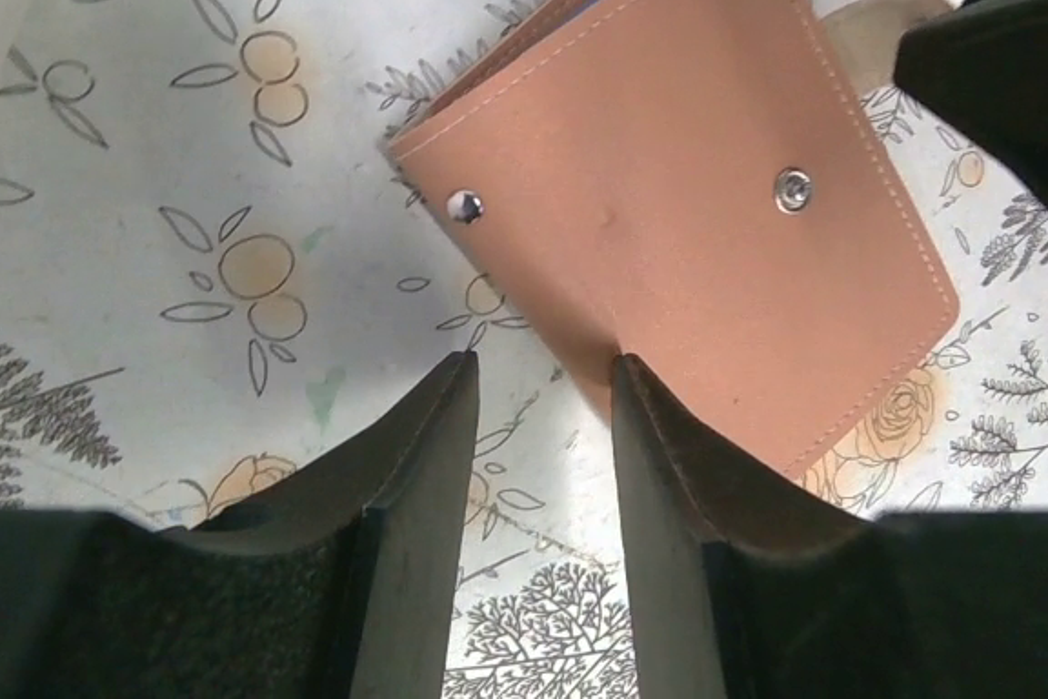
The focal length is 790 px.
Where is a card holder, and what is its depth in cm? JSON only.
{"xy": [695, 235], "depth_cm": 15.1}
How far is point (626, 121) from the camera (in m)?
0.144
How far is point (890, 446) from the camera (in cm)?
20.0
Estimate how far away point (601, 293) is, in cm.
14.7
